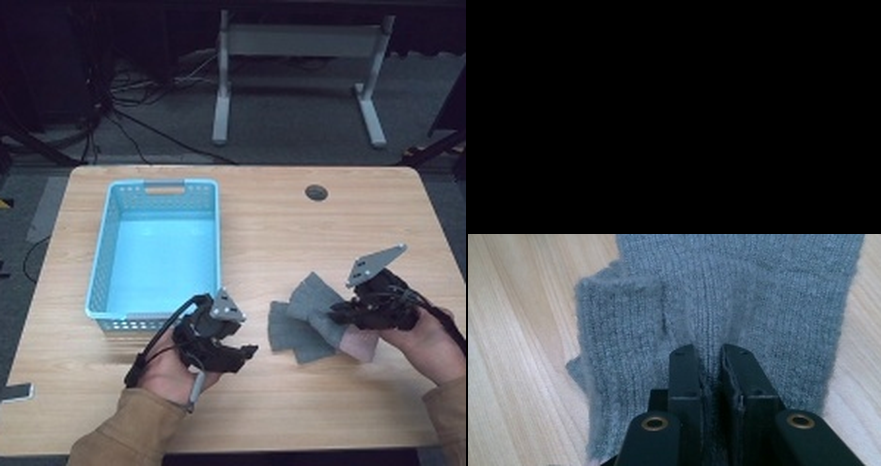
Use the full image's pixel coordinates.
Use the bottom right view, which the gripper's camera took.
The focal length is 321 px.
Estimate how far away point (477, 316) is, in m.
0.191
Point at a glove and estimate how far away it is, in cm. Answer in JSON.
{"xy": [724, 268], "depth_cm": 12.9}
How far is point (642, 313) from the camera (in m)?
0.121
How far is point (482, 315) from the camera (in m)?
0.191
